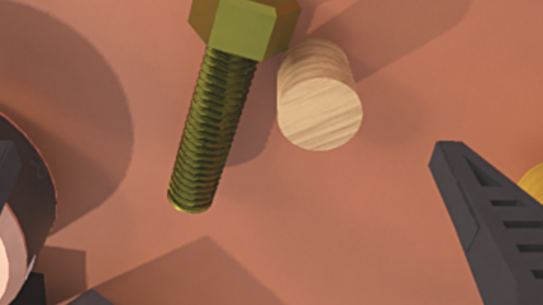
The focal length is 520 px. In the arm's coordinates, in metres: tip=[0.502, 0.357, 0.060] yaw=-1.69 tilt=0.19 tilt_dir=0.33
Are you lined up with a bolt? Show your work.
Bolt: at (225, 77)
Going straight down, the gripper lands at: (233, 93)
Gap right in the picture ≈ -0.003 m
Gap up in the picture ≈ 0.006 m
Picture right, in the arm's axes = (cos(yaw), sin(yaw)) = (cos(-1.69), sin(-1.69)) = (-0.119, -0.993)
Picture up, in the arm's axes = (-sin(yaw), cos(yaw)) = (0.993, -0.119)
Move = gap right · picture right + gap up · picture up = -0.003 · (-0.119, -0.993) + 0.006 · (0.993, -0.119) = (0.006, 0.002) m
Goal = tip + move = (0.502, 0.357) + (0.006, 0.002) = (0.508, 0.359) m
Distance to move = √(0.006² + 0.002²) = 0.006 m
Lined up (within 0.02 m)? 0.006 < 0.02, so yes
